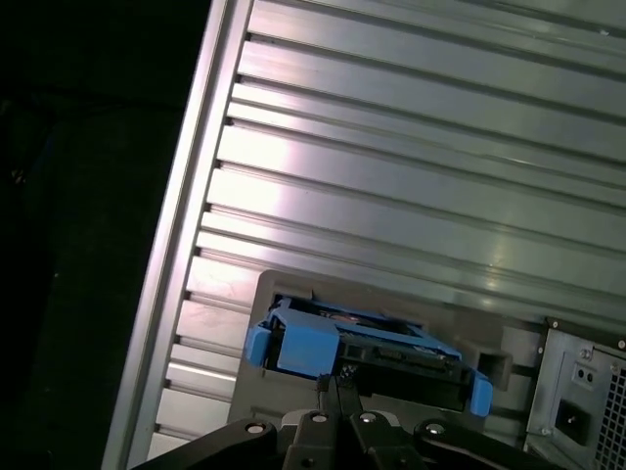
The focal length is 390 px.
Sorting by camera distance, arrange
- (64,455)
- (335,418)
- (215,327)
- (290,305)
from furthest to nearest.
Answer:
(64,455) > (215,327) > (290,305) > (335,418)

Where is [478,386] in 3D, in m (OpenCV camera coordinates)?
(0.077, 0.068, 0.178)

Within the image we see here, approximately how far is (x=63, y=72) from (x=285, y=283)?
122.3cm

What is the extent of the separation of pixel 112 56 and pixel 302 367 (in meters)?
1.292

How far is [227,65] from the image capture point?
346mm

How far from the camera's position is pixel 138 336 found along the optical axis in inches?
13.31

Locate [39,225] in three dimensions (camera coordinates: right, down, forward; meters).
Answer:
(-0.821, -0.041, 1.148)

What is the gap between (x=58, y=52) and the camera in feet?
3.786

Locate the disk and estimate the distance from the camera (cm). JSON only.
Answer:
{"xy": [391, 354], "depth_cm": 18.8}

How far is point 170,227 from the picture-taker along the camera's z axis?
1.119ft

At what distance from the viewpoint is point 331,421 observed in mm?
112

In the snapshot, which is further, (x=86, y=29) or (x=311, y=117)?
(x=86, y=29)

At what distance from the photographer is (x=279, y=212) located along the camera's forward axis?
34.4cm

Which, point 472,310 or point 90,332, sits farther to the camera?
point 90,332

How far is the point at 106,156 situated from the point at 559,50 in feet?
3.830

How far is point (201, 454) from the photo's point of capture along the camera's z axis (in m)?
0.093

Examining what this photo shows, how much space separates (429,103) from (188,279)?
26.7 centimetres

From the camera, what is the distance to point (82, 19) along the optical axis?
1155 millimetres
